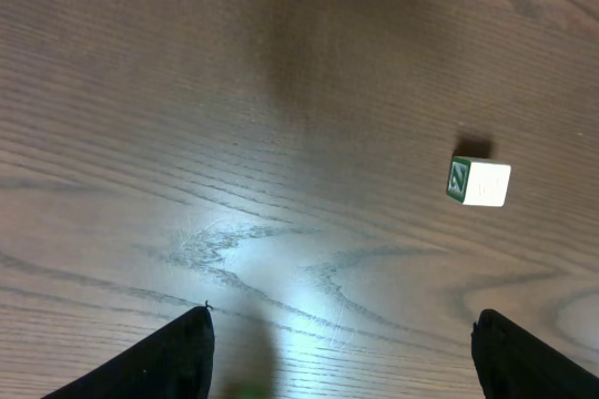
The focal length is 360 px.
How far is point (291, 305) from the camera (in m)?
0.276
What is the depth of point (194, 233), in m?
0.250
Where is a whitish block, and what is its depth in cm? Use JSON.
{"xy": [478, 181], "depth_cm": 24.0}
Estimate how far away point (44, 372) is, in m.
0.257
